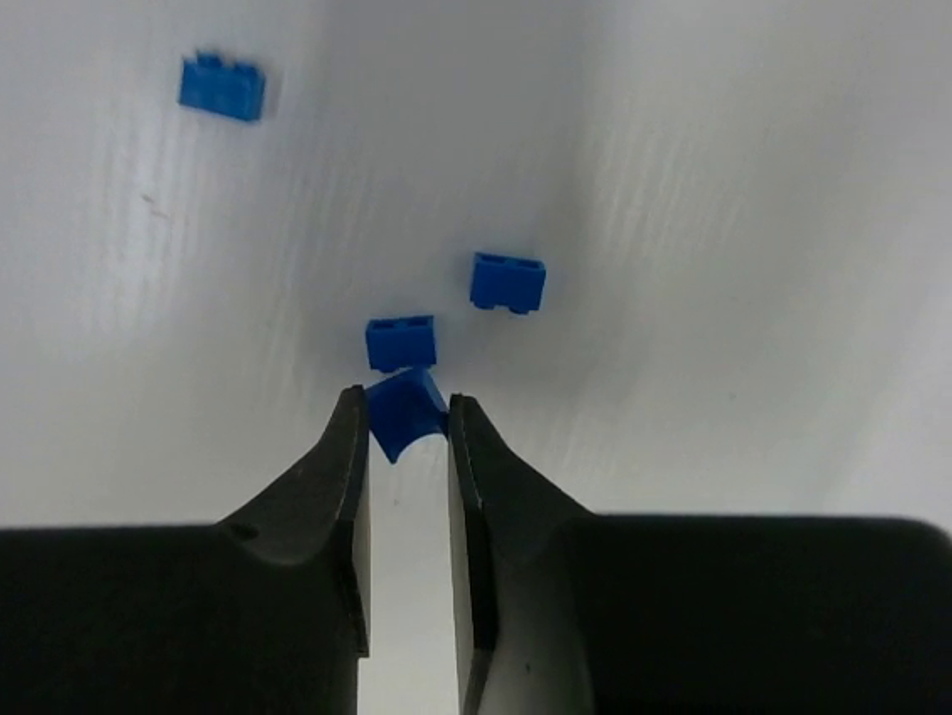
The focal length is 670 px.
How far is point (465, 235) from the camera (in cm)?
15.0
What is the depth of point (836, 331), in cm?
15.3
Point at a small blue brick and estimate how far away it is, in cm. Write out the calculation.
Location: (504, 280)
Opposite edges: (471, 279), (543, 288)
Apparent span = √((543 - 471)² + (288 - 279)²) = 73 px
Real span ≈ 1.6 cm
Distance = focal length × real span / apparent span = 670 × 1.6 / 73 = 14.7 cm
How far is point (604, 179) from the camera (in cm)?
14.4
